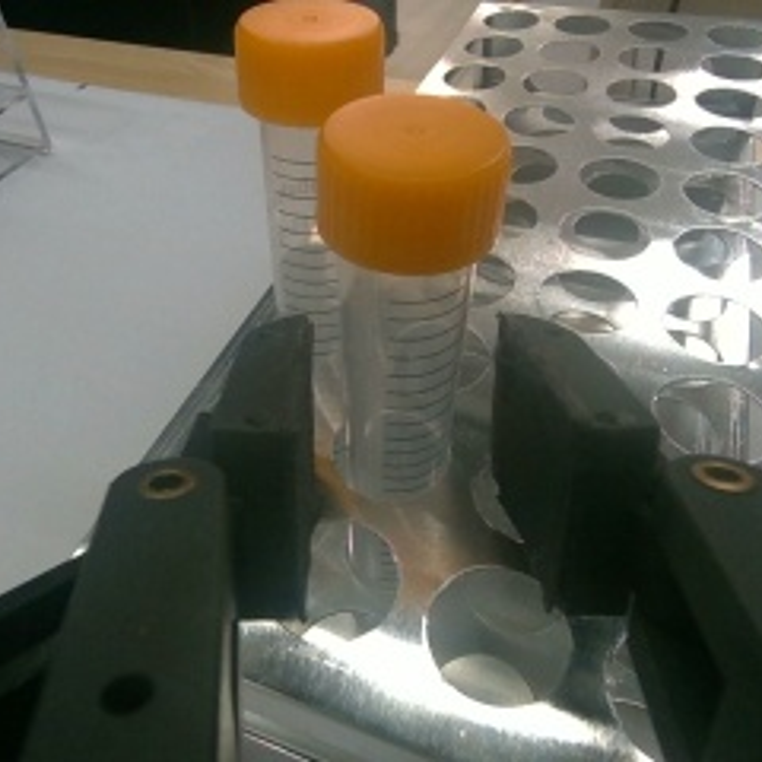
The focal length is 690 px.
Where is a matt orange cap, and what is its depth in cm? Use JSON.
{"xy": [306, 39], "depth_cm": 9.0}
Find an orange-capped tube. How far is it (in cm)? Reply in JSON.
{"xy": [414, 150], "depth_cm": 7.0}
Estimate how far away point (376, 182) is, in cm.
6.8
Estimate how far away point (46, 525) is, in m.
0.192
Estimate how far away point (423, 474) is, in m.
0.102
